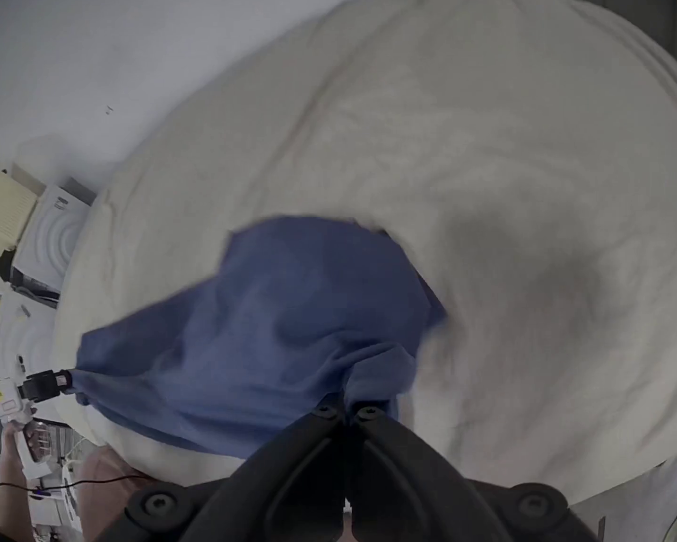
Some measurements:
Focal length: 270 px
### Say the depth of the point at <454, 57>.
22.7 cm

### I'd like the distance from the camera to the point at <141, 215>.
45.2 cm

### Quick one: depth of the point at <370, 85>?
26.6 cm

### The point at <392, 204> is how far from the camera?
19.6 cm

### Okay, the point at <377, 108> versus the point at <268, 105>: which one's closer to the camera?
the point at <377, 108>

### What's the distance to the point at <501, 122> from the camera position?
17.2 cm

